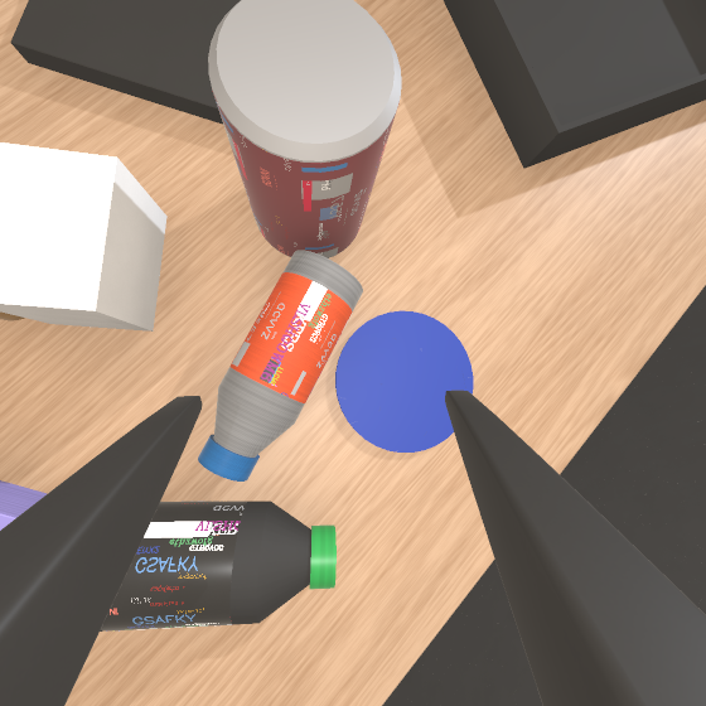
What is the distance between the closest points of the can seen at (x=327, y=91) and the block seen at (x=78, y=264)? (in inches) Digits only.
2.2
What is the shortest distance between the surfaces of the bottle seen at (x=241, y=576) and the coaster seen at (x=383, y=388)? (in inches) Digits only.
2.1
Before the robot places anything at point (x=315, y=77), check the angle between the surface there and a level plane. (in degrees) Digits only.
0
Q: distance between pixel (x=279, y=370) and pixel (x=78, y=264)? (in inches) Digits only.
4.1
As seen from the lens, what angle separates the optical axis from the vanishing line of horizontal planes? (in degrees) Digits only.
81
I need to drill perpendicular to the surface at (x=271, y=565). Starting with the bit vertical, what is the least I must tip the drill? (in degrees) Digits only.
36
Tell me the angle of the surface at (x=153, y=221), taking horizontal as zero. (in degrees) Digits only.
90
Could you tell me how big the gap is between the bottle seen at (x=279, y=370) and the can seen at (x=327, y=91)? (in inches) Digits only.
0.2
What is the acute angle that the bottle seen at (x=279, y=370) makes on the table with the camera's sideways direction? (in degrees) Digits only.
63
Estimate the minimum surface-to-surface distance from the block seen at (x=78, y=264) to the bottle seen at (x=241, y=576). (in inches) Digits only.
3.8
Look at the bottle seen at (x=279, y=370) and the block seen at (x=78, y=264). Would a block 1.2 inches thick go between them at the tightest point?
yes
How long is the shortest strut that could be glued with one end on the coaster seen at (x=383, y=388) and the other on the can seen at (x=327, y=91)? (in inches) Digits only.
2.0
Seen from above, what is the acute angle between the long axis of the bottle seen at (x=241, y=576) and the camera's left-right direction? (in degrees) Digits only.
2
